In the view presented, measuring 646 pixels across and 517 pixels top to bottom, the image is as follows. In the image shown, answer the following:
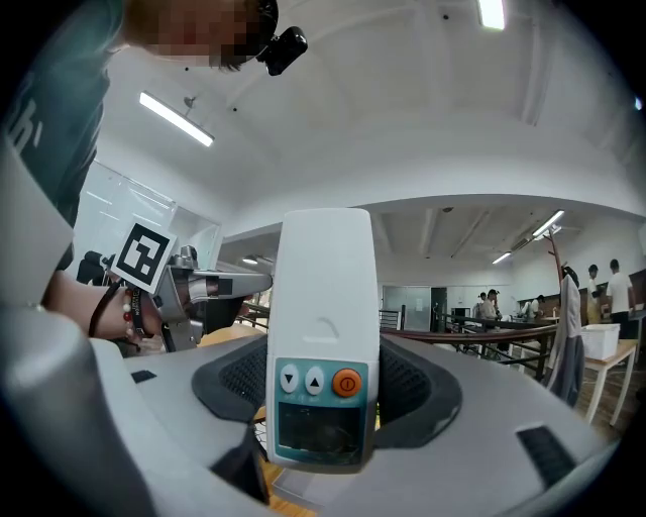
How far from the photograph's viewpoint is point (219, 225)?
2679 millimetres

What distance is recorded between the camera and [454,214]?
3092 mm

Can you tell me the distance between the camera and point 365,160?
1629mm

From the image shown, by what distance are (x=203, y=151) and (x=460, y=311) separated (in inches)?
289.10

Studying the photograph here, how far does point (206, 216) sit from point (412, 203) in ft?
10.779

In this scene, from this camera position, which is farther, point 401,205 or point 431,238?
point 431,238

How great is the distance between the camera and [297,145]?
2402 mm

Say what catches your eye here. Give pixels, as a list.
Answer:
- remote control [323, 332]

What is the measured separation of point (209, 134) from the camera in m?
1.331

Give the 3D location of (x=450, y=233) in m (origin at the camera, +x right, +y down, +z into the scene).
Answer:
(3.949, -0.759, 3.904)

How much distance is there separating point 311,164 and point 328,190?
751 mm

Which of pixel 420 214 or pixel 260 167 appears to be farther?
pixel 420 214

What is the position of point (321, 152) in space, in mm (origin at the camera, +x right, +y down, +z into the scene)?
(-34, -1631, 2087)

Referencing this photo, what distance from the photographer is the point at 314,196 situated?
6.053ft

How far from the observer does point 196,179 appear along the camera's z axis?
217.4cm

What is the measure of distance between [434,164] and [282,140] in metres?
2.469

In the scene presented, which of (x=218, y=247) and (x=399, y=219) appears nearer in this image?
(x=218, y=247)

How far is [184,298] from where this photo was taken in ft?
0.433
